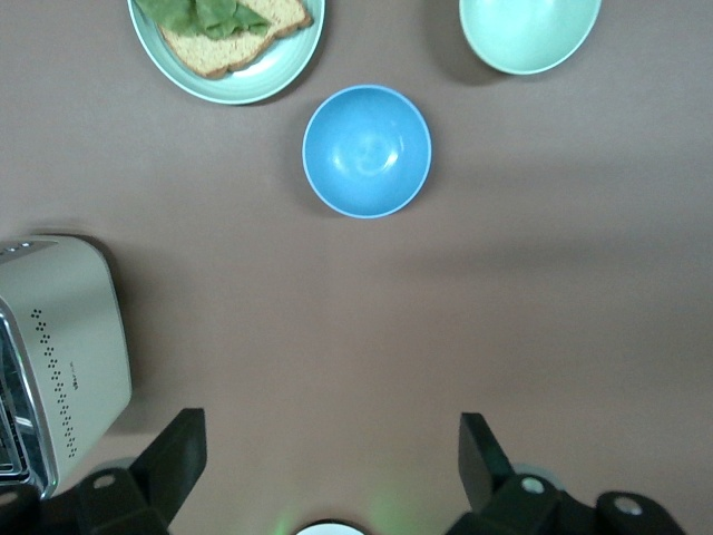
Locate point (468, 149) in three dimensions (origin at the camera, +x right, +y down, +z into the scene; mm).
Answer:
(127, -143, 505)

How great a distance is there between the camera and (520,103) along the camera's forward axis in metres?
0.489

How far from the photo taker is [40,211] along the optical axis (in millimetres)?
516

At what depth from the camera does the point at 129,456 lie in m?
0.624

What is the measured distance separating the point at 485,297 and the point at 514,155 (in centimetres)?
17.8

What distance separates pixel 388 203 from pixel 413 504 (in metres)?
0.468

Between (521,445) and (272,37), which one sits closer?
(272,37)

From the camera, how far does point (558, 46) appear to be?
442 millimetres

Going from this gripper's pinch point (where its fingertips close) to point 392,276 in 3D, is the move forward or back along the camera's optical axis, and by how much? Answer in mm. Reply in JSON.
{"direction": "forward", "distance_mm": 384}

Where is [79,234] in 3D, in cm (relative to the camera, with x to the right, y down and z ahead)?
(-34.4, -4.6, 52.5)

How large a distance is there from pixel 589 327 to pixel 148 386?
0.603m

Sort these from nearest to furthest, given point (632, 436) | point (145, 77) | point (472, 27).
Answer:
point (472, 27) → point (145, 77) → point (632, 436)

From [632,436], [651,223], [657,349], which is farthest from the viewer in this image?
[632,436]

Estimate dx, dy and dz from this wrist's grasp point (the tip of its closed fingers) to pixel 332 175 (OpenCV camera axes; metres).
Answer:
(-0.021, -0.172, 0.325)

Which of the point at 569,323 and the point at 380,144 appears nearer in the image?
the point at 380,144

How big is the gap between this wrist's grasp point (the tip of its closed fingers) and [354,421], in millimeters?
471

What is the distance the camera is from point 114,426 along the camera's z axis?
0.607m

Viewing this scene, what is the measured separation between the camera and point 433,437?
24.39 inches

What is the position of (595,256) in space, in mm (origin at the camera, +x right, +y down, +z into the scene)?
(298, -19, 544)

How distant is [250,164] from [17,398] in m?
0.326

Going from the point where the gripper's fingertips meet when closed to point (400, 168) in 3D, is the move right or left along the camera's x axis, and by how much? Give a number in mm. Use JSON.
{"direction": "right", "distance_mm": 56}

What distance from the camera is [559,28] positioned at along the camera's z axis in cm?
44.5

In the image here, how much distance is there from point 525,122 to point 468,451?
0.454 metres

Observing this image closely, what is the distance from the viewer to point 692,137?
19.78 inches

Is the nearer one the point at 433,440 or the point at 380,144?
the point at 380,144

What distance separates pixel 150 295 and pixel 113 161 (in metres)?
0.169

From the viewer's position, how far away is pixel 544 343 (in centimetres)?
57.8
